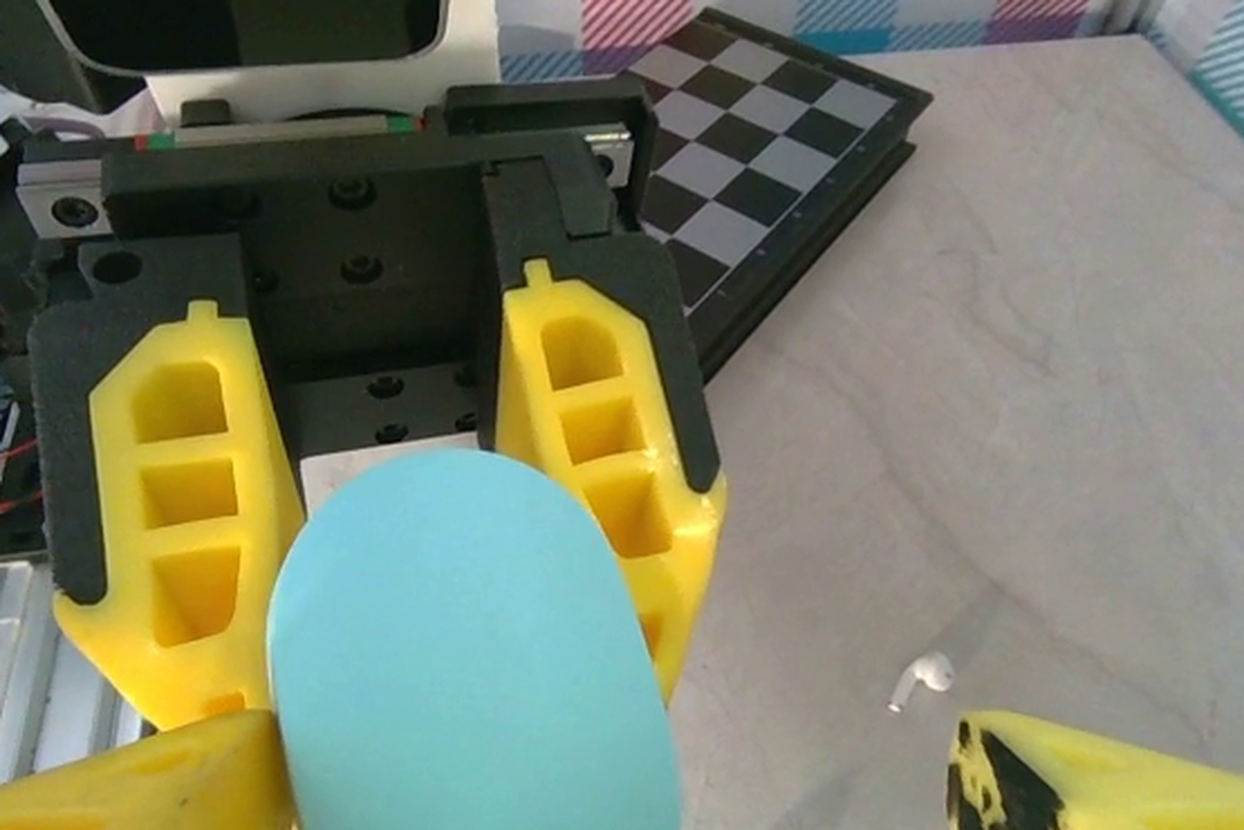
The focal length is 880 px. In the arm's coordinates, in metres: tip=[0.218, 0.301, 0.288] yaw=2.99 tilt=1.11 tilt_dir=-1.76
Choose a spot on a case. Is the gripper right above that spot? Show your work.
Case: at (474, 721)
Spot straight below the gripper: (622, 761)
Gap right in the picture ≈ -0.015 m
Gap up in the picture ≈ 0.001 m
Picture right, in the arm's axes = (cos(yaw), sin(yaw)) = (cos(2.99), sin(2.99)) = (-0.989, 0.151)
Picture up, in the arm's axes = (-sin(yaw), cos(yaw)) = (-0.151, -0.989)
Move = gap right × picture right + gap up × picture up = -0.015 × (-0.989, 0.151) + 0.001 × (-0.151, -0.989) = (0.015, -0.003) m
Goal = tip + move = (0.218, 0.301) + (0.015, -0.003) = (0.233, 0.298) m
Length of the move = √(0.015² + (-0.003)²) = 0.015 m
Lined up (within 0.02 m)? 0.015 < 0.02, so yes
